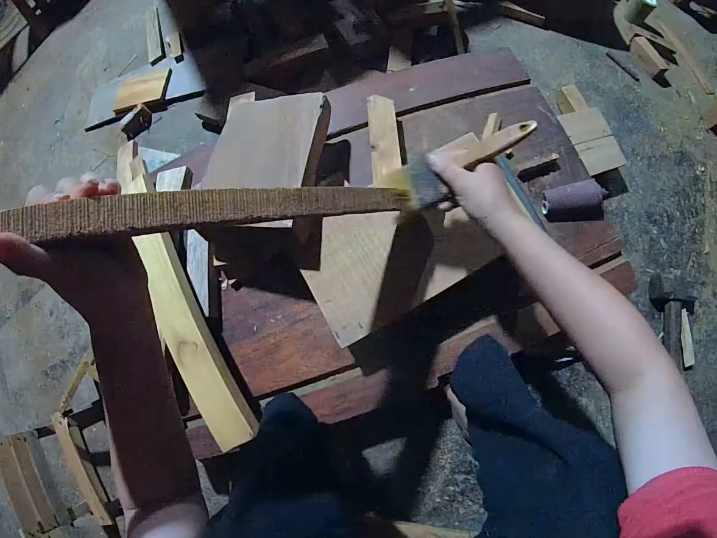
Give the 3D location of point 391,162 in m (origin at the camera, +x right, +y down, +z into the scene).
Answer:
(0.047, -0.157, 0.536)

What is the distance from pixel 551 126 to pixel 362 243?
41.0cm

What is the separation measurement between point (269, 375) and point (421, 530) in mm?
353

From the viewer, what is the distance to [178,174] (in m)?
0.59

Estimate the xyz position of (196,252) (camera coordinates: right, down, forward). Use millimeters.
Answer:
(-254, -27, 544)

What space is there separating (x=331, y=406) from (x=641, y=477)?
1.381ft

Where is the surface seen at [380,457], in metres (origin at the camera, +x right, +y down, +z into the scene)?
(0.033, 0.322, 0.584)

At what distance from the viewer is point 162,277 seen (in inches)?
19.28

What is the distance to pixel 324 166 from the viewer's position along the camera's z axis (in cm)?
56.6

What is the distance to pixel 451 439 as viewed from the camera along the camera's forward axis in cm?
57.9

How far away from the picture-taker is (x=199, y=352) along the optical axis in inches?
18.48

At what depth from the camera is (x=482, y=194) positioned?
0.35 m

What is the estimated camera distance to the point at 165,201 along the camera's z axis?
0.20 metres

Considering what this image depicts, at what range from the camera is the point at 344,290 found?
0.48m

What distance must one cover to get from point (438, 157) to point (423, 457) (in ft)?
1.60

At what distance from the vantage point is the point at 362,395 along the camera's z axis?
0.52 metres
